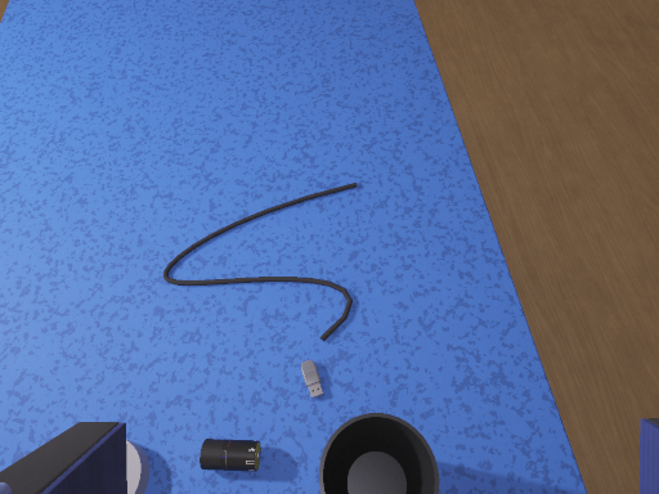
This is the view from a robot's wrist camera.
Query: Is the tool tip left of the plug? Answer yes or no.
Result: no
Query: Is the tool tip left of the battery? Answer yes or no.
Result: no
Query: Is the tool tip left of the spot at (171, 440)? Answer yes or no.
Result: no
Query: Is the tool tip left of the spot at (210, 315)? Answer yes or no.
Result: no
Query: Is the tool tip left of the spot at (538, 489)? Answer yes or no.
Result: yes
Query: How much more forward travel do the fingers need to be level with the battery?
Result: approx. 13 inches
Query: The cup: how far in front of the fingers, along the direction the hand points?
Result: approx. 13 inches
